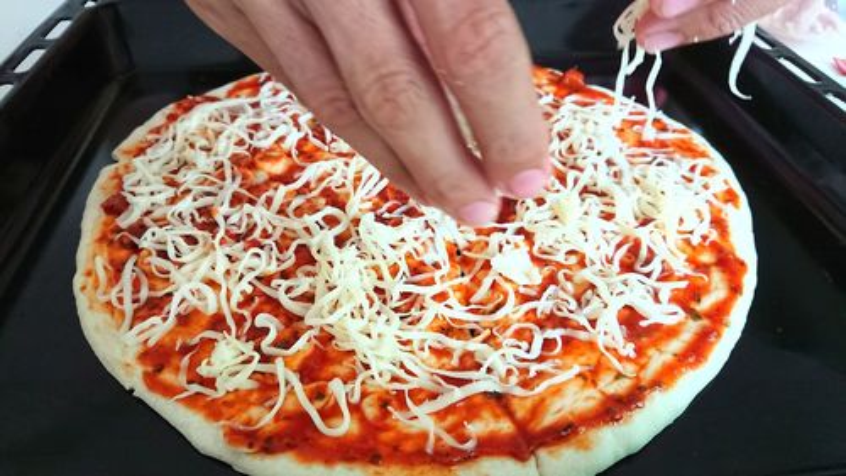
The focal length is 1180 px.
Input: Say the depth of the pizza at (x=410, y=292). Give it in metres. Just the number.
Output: 0.50
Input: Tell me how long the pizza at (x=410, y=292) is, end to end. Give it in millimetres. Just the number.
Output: 285
